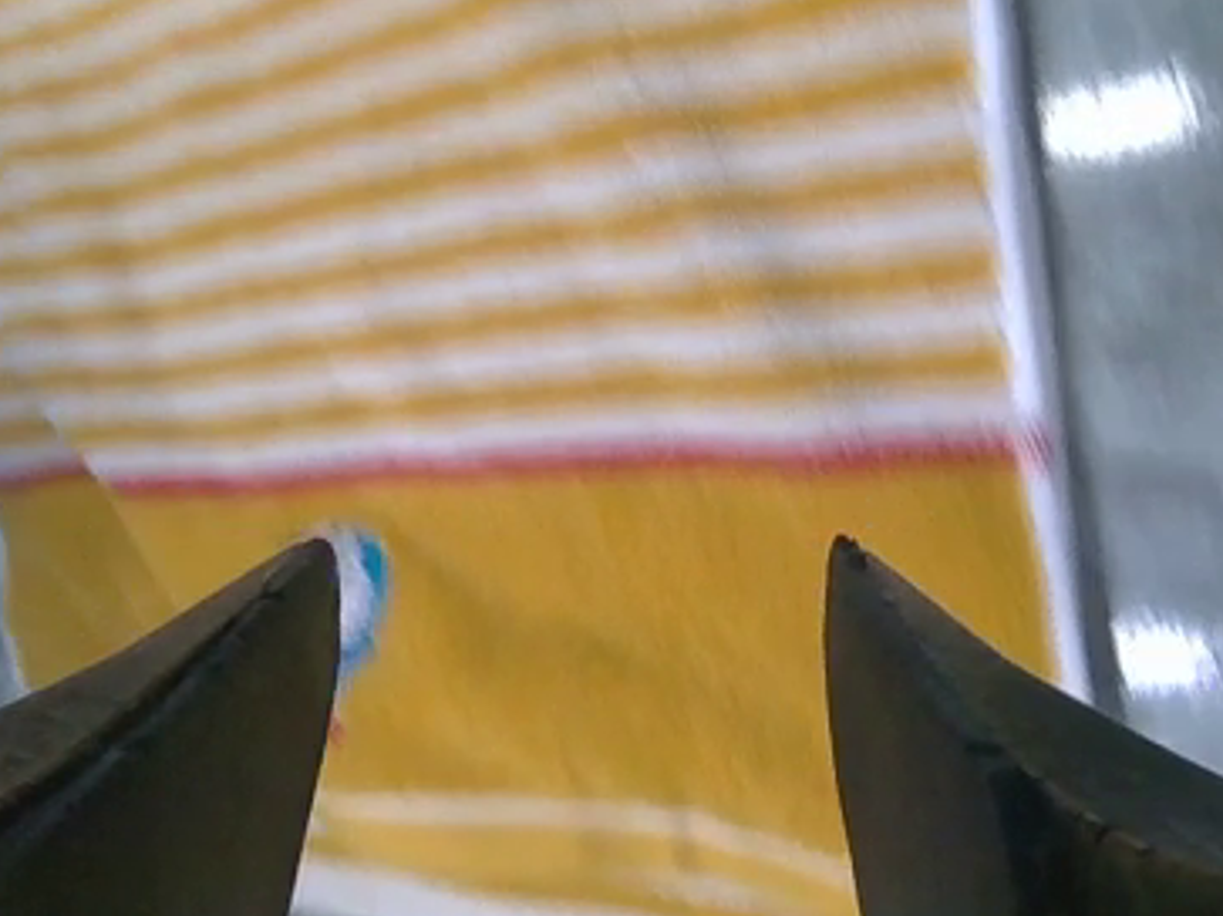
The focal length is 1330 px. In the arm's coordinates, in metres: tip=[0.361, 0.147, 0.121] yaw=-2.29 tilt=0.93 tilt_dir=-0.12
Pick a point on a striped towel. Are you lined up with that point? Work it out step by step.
Striped towel: at (429, 18)
Spot straight below the gripper: (936, 458)
Offset right in the picture ≈ -0.116 m
Offset up in the picture ≈ 0.081 m
Picture right, in the arm's axes = (cos(yaw), sin(yaw)) = (cos(-2.29), sin(-2.29)) = (-0.659, -0.752)
Picture up, in the arm's axes = (-sin(yaw), cos(yaw)) = (0.752, -0.659)
Move = offset right × picture right + offset up × picture up = -0.116 × (-0.659, -0.752) + 0.081 × (0.752, -0.659) = (0.137, 0.034) m
Target = tip + move = (0.361, 0.147) + (0.137, 0.034) = (0.498, 0.181) m
Length of the move = √(0.137² + 0.034²) = 0.141 m
Lined up (within 0.02 m)? 0.141 ≥ 0.02, so no
